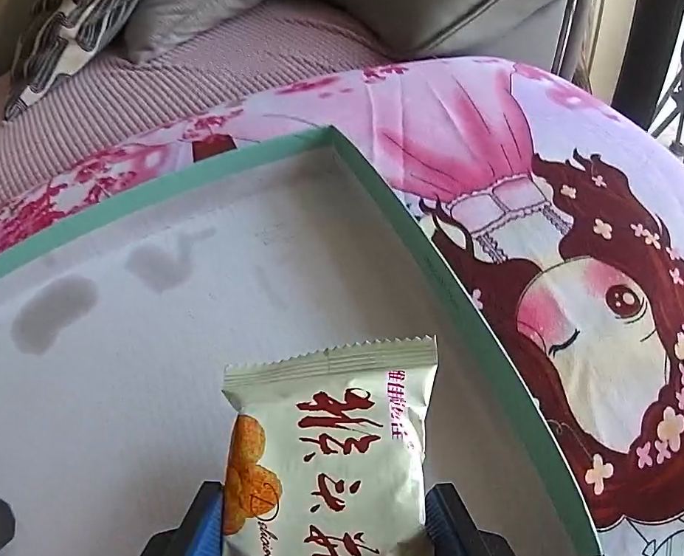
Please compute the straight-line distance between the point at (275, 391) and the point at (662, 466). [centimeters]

15.2 cm.

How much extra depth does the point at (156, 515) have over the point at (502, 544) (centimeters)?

5.9 cm.

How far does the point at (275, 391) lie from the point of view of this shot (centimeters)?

11.7 cm.

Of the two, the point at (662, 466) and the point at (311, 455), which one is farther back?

The point at (662, 466).

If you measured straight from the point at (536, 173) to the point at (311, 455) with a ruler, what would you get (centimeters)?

21.3 cm.

